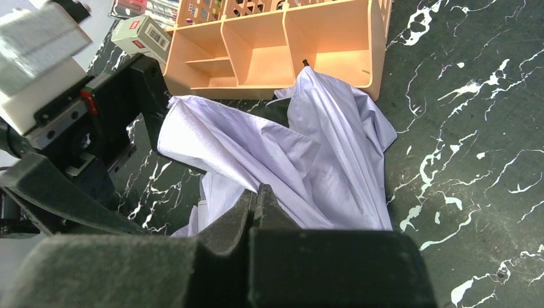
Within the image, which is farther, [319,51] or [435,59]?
[319,51]

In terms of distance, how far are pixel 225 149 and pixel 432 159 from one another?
21.5 cm

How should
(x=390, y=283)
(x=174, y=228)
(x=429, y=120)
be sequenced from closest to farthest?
(x=390, y=283) → (x=429, y=120) → (x=174, y=228)

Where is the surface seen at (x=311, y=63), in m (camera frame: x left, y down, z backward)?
(-0.047, -0.113, -0.334)

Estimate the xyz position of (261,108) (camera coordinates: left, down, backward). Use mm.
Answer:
(15, -66, -375)

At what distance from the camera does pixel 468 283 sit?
23.9 cm

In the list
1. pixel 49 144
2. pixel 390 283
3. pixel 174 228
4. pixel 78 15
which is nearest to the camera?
pixel 390 283

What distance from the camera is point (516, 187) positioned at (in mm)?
234

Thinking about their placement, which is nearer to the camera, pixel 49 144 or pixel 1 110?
pixel 1 110

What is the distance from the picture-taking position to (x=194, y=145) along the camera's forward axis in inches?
5.88

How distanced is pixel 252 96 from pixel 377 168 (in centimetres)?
18.5

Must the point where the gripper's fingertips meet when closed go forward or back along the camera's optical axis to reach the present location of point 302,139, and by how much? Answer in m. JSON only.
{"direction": "forward", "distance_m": 0.047}

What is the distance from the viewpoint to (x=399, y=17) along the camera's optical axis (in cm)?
30.5

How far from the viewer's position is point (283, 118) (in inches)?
10.39

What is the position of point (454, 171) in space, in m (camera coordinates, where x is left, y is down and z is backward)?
(-0.170, 0.014, -0.257)

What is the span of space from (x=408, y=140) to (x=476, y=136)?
0.06 metres

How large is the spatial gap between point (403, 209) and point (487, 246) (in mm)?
72

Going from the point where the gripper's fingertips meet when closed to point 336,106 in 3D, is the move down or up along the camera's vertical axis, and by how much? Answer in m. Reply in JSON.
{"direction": "up", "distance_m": 0.060}

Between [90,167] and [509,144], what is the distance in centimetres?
34.7

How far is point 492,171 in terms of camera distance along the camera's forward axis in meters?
0.24

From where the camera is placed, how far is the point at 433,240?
0.26 m

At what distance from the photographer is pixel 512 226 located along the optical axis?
23.1 cm

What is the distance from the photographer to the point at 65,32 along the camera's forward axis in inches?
5.52

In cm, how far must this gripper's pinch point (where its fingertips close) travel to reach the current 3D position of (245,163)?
1.8

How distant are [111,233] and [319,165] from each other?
163mm

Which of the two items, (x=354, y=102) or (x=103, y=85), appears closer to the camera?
(x=103, y=85)

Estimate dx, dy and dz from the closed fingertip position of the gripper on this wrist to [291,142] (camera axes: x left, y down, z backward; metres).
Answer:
(-0.021, -0.028, -0.043)
